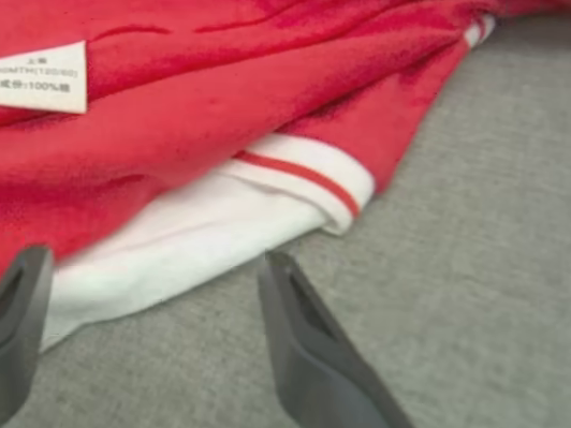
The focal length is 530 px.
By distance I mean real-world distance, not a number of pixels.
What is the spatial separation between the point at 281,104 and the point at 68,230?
64 millimetres

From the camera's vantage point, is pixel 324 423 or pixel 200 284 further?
pixel 200 284

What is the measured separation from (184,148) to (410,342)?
0.222 feet

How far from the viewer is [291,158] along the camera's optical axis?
5.37 inches

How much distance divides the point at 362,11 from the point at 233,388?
0.385ft

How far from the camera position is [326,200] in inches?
5.17

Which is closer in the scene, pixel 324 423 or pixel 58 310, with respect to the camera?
pixel 324 423

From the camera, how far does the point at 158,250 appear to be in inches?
4.70

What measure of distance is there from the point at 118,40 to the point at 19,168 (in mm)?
53

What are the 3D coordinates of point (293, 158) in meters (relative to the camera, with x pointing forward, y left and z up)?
(0.136, -0.002, 0.014)

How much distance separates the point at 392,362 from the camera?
0.374 ft

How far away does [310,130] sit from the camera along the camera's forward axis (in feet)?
0.479

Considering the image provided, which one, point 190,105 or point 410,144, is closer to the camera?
point 190,105

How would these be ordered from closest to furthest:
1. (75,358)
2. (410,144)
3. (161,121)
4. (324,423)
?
(324,423) → (75,358) → (161,121) → (410,144)

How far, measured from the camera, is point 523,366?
0.116m

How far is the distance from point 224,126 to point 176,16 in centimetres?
4.9

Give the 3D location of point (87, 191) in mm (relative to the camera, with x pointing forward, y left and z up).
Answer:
(122, 48, 6)

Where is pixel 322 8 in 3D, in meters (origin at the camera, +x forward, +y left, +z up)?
(0.164, -0.010, 0.061)

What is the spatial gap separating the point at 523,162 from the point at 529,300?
44 millimetres

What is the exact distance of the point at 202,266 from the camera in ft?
0.394

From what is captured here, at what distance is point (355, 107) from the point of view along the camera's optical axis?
6.10 inches

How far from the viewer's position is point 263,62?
0.499 ft

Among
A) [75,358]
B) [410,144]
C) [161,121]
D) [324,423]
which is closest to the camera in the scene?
[324,423]
